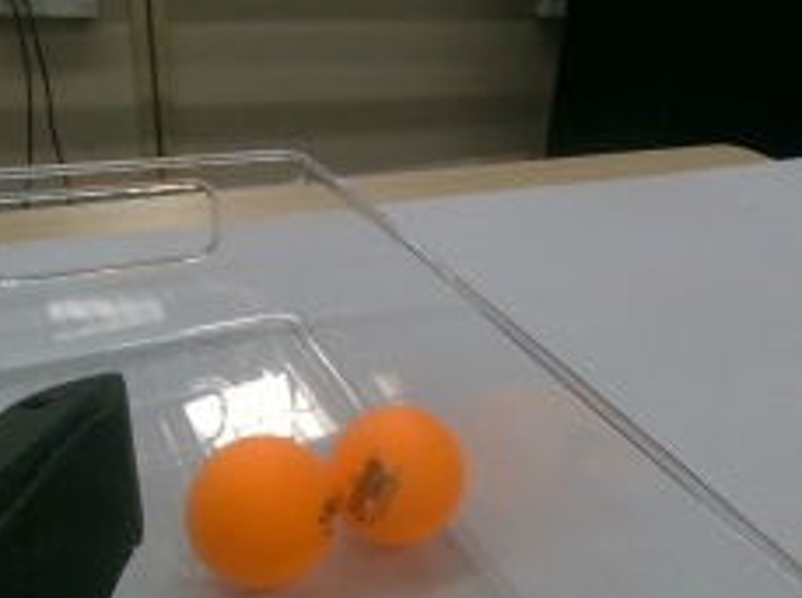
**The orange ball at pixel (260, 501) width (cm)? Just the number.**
3.8

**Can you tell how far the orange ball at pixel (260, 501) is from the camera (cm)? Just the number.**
19.4

